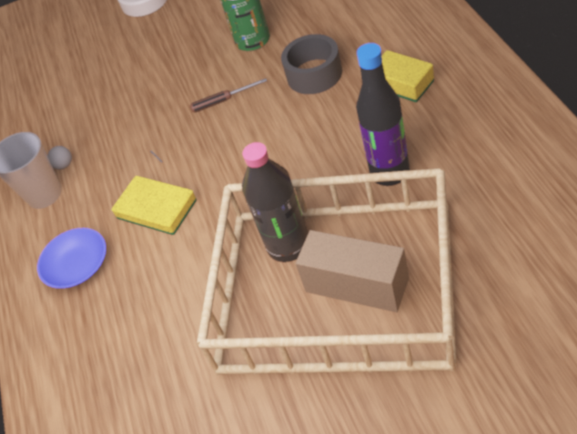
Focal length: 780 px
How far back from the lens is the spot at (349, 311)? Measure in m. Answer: 1.023
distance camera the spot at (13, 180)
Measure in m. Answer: 1.192
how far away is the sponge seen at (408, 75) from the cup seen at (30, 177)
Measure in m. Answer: 0.608
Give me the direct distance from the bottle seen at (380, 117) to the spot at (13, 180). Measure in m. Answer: 0.574
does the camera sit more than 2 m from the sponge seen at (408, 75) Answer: nope
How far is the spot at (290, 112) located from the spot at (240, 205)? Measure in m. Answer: 0.199
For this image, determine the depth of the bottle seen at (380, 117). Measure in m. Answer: 1.029
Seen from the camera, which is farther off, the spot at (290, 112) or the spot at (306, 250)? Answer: spot at (290, 112)
